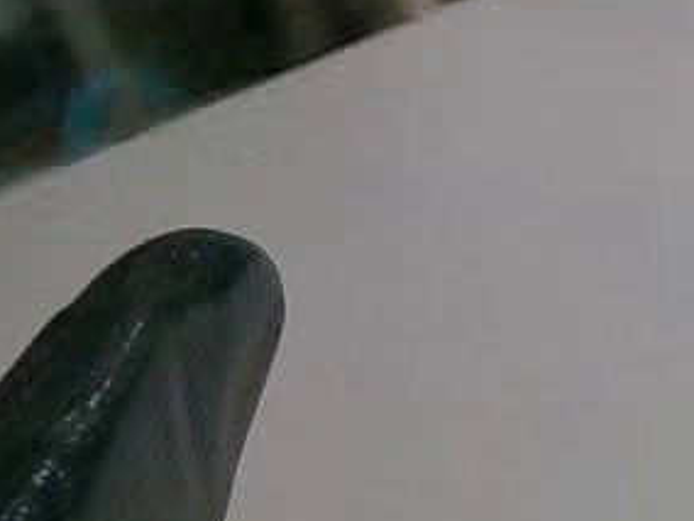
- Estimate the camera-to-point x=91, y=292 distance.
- 8.7 cm
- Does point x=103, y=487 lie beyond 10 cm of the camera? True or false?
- False
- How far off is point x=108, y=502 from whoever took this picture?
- 7.1 cm
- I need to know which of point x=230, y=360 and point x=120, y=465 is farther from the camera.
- Point x=230, y=360
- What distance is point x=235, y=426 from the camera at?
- 9.7 cm
